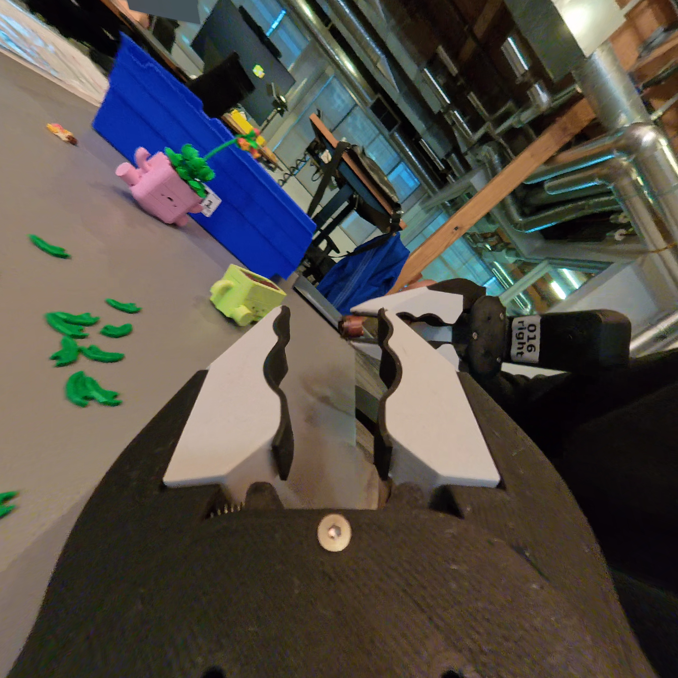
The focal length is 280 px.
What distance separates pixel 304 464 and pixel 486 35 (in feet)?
15.06

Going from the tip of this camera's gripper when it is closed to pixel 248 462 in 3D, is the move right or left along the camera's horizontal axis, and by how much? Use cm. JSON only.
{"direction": "left", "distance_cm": 2.1}

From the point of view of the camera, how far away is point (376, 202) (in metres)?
1.58

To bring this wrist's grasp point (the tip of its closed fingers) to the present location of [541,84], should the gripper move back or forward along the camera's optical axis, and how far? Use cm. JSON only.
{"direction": "forward", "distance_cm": 208.3}

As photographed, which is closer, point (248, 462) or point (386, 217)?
point (248, 462)

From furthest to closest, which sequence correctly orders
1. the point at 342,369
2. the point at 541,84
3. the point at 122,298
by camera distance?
the point at 541,84 → the point at 342,369 → the point at 122,298

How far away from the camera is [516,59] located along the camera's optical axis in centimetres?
218.7

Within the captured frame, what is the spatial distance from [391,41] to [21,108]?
5194mm

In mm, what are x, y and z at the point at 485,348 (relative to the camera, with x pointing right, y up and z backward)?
(127, -8, -247)

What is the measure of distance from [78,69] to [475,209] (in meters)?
2.85

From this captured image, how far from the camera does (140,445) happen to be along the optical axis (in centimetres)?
6.9

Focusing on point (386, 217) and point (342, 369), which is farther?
point (386, 217)

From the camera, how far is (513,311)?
469.0 centimetres

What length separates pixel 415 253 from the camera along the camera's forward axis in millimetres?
2754

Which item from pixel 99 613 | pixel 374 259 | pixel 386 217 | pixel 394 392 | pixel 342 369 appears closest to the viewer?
pixel 99 613

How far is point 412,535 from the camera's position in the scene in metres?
0.05

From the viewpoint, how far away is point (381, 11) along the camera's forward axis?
138.68 inches

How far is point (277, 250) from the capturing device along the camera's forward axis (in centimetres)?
40.0

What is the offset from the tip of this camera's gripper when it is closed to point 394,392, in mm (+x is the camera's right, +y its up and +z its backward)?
(17, -31, 65)

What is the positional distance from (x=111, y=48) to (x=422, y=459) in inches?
113.91

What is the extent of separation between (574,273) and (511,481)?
4500mm

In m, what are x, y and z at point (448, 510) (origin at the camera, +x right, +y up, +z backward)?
(0.025, -0.038, -0.064)

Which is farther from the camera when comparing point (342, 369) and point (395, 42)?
point (395, 42)

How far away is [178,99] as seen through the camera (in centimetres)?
32.0

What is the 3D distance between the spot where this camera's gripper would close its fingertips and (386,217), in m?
1.66

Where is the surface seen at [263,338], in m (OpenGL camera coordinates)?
(-0.029, 0.000, -0.108)

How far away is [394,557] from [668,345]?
3.42 metres
